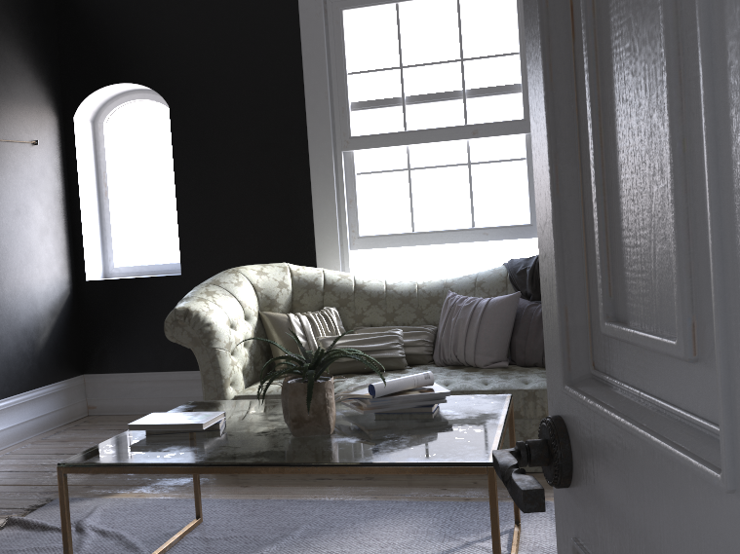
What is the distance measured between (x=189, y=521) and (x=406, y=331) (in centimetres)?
201

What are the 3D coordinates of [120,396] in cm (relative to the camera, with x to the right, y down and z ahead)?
(-199, 95, 679)

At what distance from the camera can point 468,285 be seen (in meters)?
5.57

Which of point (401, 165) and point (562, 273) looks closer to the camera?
point (562, 273)

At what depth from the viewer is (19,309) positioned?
609 cm

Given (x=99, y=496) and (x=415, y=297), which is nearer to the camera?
(x=99, y=496)

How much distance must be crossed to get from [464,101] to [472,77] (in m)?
0.18

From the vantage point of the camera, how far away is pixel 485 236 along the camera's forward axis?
610 centimetres

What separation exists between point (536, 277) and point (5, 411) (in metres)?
3.68

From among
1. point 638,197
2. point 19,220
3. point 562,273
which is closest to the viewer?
point 638,197

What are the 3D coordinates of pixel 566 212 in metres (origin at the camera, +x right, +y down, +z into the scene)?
(0.20, -0.07, 0.91)

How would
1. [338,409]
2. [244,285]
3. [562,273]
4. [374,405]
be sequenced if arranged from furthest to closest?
1. [244,285]
2. [338,409]
3. [374,405]
4. [562,273]

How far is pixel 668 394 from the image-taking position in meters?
0.70

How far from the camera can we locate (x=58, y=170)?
668cm

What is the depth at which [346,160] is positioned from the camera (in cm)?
628

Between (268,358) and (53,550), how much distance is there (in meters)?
2.10

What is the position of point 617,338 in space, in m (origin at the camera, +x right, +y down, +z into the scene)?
(0.22, 0.06, 0.79)

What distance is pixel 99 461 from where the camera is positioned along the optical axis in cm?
285

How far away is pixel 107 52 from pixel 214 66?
0.91 meters

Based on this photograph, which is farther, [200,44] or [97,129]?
[97,129]

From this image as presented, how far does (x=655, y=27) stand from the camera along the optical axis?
2.23 feet

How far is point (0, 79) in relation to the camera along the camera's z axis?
601 cm

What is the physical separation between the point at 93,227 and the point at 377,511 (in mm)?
4078
